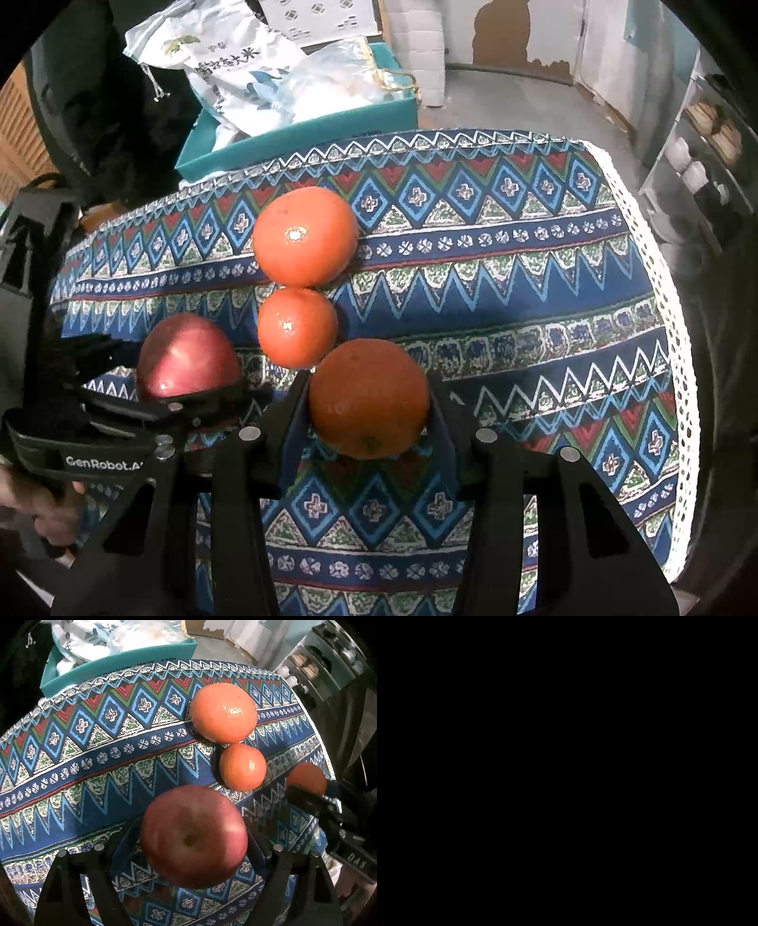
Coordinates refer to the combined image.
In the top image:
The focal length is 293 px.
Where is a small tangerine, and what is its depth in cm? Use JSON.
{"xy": [298, 327], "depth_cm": 14.6}
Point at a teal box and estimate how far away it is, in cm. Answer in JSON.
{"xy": [304, 133], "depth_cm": 31.5}
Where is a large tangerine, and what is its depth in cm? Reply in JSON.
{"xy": [306, 236], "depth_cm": 15.2}
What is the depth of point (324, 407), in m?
0.10
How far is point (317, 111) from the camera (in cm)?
32.8
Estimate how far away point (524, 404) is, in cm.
14.1
